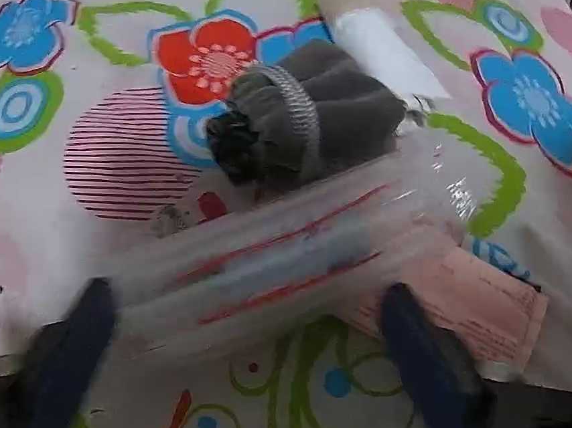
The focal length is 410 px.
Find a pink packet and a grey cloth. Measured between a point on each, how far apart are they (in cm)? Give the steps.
Pink packet: at (495, 313), depth ≈ 11.4 cm
Grey cloth: at (261, 140), depth ≈ 12.1 cm
Difference across the image ≈ 9.7 cm
Depth difference = 12.1 - 11.4 = 0.7 cm
Total distance = √(difference across the image² + depth difference²) = √(9.7² + 0.7²) = 9.7 cm
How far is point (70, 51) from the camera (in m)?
0.190
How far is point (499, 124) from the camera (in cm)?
16.3
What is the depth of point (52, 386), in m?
0.066
